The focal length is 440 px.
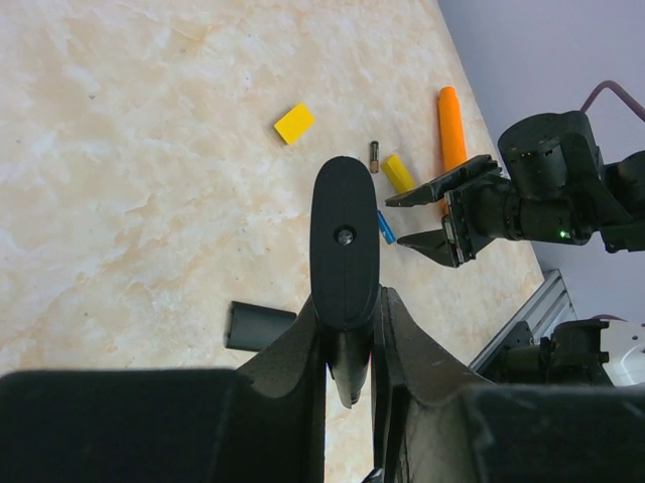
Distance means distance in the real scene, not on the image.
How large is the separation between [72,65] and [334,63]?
0.298m

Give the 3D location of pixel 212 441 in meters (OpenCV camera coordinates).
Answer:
(-0.009, 0.017, 0.037)

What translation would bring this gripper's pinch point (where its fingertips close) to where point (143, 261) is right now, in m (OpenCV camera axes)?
(-0.146, -0.005, 0.190)

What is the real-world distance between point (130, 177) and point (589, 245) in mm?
777

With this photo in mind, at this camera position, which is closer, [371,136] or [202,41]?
[202,41]

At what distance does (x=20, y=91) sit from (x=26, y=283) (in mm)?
134

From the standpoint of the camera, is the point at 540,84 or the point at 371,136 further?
the point at 540,84

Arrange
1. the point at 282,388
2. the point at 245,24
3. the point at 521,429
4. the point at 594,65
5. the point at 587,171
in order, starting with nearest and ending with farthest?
the point at 521,429 → the point at 282,388 → the point at 587,171 → the point at 245,24 → the point at 594,65

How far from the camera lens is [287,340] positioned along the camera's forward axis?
10.4cm

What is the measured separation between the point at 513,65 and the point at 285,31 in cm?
48.3

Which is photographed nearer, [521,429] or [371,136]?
[521,429]

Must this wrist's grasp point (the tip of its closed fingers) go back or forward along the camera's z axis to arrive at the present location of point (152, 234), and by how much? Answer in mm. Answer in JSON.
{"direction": "forward", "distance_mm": 199}

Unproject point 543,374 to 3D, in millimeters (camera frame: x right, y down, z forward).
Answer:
(289, 174, 544)

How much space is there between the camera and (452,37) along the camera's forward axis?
83.0 centimetres

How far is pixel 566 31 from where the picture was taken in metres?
0.693

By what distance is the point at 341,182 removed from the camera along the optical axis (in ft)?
0.313

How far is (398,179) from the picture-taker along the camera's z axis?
0.547 meters

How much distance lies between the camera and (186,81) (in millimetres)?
400

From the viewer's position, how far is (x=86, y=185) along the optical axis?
0.326 metres

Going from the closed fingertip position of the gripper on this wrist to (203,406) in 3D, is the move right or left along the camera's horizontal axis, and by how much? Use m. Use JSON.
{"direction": "left", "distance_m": 0.022}

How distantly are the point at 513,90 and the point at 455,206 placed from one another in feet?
1.564

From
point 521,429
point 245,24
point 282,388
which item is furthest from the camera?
point 245,24

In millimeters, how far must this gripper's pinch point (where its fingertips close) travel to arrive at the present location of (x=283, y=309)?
265

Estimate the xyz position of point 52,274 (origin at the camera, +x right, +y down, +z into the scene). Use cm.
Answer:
(-17.7, 2.2, 30.0)

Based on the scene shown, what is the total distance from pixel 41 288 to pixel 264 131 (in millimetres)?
240

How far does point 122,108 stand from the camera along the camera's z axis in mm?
357

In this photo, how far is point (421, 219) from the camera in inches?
22.74
